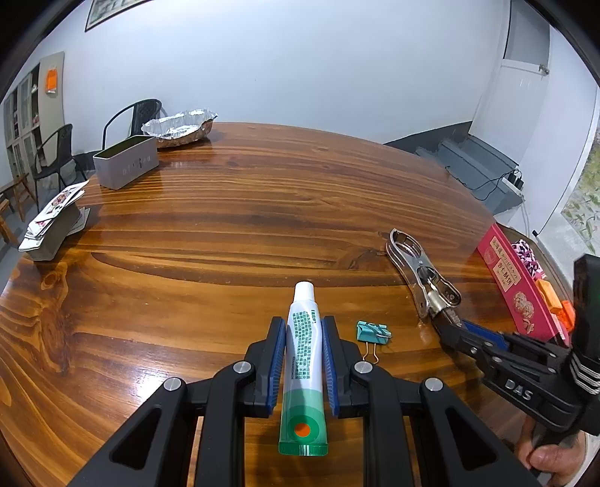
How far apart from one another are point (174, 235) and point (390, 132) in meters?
1.915

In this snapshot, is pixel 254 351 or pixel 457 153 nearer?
pixel 254 351

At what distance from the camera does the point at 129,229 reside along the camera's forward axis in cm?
21.5

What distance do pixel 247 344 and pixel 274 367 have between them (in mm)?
82

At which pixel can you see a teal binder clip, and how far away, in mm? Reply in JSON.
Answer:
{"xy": [373, 332], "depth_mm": 170}

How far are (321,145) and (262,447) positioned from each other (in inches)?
22.50

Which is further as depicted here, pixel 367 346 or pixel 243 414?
pixel 367 346

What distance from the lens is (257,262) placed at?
8.41 inches

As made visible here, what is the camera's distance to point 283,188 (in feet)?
1.050

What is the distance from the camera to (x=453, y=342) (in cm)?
15.7

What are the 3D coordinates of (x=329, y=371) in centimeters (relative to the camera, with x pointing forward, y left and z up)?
(8.2, -1.0, -4.2)

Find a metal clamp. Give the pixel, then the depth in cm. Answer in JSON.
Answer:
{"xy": [422, 275], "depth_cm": 21.2}

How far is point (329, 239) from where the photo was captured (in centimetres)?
25.5

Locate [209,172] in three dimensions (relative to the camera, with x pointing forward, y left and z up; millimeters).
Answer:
(330, 152, 148)

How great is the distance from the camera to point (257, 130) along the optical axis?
0.538 metres

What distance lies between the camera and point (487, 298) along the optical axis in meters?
0.236

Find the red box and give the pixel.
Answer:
(516, 285)

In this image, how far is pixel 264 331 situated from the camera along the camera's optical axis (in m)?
0.167

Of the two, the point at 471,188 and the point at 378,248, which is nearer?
the point at 378,248

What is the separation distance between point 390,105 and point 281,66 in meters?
0.891

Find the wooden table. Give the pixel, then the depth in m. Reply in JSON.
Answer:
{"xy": [225, 232], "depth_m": 0.236}

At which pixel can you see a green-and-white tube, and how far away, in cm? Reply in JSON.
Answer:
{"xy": [305, 360], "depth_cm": 10.0}
